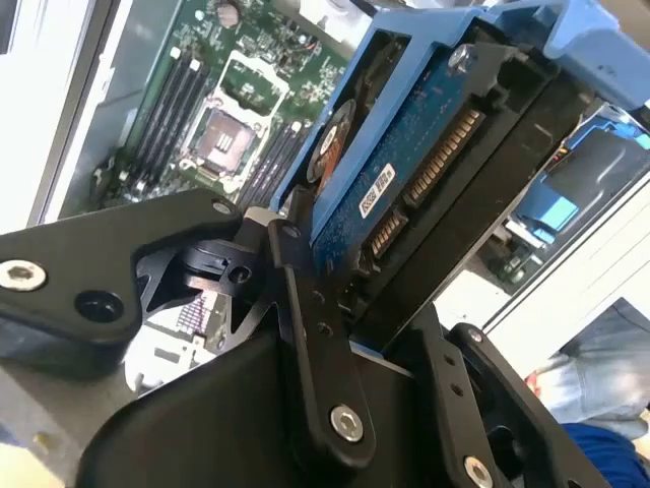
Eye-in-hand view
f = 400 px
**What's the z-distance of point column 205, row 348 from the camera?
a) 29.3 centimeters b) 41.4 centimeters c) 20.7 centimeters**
b)

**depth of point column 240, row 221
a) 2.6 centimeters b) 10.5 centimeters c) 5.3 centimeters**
b)

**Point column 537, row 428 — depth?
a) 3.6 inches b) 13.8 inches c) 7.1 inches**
a)

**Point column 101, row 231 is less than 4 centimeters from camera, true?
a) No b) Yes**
a)

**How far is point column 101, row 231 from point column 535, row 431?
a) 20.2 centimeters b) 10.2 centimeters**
b)

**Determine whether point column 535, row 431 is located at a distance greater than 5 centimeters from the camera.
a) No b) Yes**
b)

